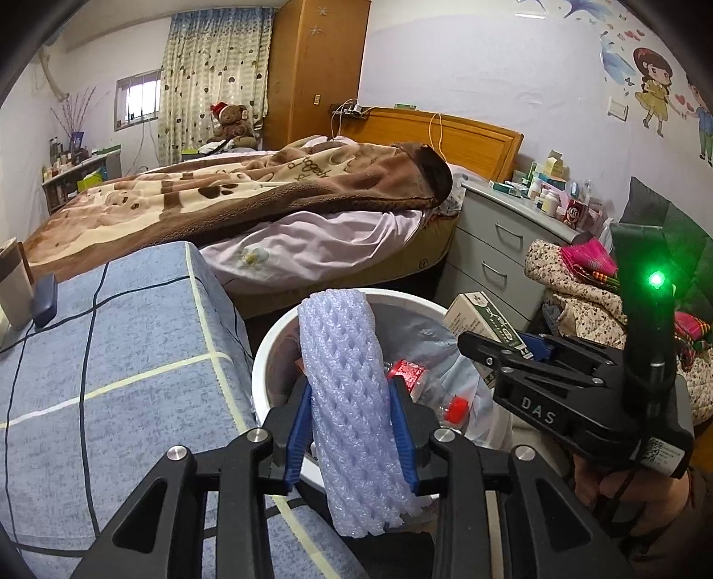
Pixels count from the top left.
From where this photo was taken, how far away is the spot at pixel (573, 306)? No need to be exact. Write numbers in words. Forty centimetres.
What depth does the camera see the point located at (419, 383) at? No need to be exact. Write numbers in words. Twenty-seven centimetres.
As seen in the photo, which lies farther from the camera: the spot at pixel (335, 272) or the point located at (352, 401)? The spot at pixel (335, 272).
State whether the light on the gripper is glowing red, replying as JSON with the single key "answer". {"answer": "no"}
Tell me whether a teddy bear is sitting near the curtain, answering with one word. Yes
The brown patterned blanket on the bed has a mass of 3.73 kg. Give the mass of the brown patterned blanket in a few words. 3.73 kg
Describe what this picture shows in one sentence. A black gripper holds a roll of bubble-wrap-like material over a white bin in a bedroom with a blanket-covered bed, a grey set of drawers and a table draped in a blue checked cloth.
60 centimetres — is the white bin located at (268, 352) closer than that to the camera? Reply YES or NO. YES.
